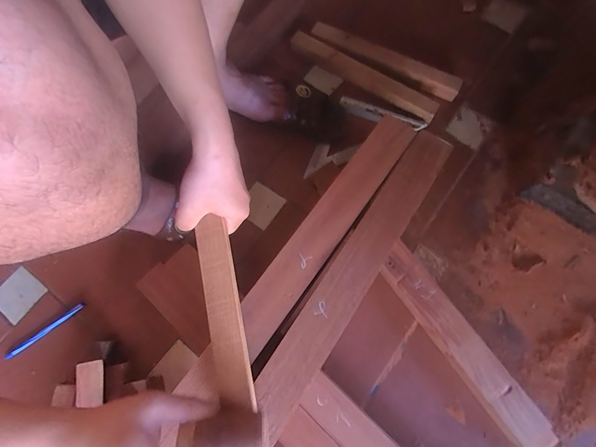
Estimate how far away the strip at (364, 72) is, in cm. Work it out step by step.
Edges: (292, 38), (435, 114)
Real size ≈ 32.6 cm
Size in the image = √((435 - 292)² + (114 - 38)²) = 162 px
Focal length ≈ 310 px
Depth = focal length × real size / size in the image = 310 × 32.6 / 162 = 62.4 cm
